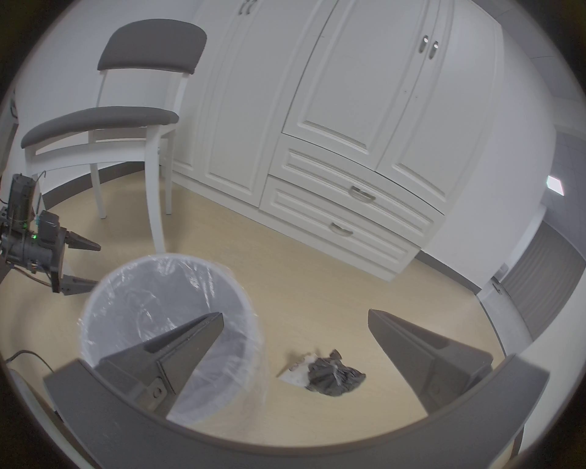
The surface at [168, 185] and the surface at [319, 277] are 75 centimetres apart.
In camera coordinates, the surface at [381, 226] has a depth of 63 centimetres.
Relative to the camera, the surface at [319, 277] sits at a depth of 65 centimetres.
